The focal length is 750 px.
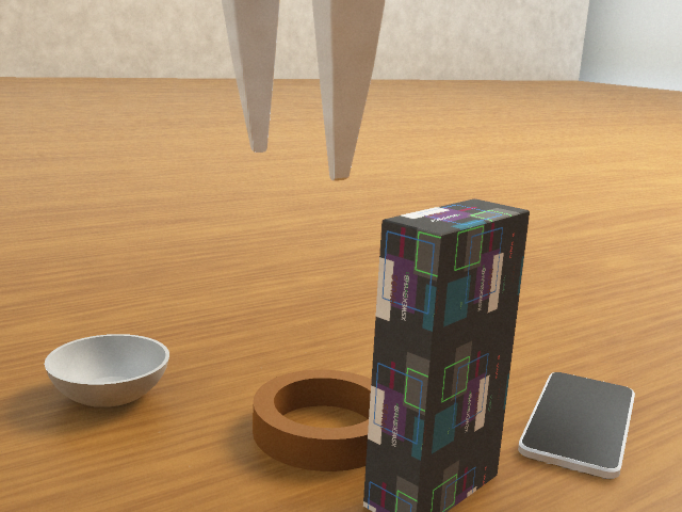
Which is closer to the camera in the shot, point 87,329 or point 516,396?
point 516,396

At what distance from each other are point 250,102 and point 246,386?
31.2 centimetres

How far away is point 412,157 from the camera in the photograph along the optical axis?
1.790m

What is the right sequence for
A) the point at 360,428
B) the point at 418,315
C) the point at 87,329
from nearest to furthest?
the point at 418,315 → the point at 360,428 → the point at 87,329

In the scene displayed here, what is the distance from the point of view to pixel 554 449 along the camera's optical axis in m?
0.526

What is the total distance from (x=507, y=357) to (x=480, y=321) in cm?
5.2

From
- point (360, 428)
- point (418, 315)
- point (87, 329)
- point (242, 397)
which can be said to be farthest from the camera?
point (87, 329)

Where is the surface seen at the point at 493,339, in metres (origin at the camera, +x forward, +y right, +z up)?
(0.456, 0.093, -0.051)

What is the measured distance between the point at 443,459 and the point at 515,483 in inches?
3.23

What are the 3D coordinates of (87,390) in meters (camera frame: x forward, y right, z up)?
(0.538, -0.181, -0.096)

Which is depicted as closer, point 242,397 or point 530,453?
point 530,453

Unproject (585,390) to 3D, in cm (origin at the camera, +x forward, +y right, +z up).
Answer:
(61.6, 20.1, -11.1)

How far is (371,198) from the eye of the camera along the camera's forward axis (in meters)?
1.322

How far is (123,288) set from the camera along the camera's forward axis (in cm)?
82.1

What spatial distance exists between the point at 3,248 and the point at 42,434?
48.5 centimetres

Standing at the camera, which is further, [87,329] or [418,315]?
[87,329]

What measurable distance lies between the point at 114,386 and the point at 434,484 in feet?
0.792

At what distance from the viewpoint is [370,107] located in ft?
9.595

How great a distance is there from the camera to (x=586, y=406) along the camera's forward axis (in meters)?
0.590

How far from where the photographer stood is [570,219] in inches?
49.09

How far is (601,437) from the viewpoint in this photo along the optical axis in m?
0.544

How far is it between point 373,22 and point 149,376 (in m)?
0.362

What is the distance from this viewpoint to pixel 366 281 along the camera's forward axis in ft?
2.907
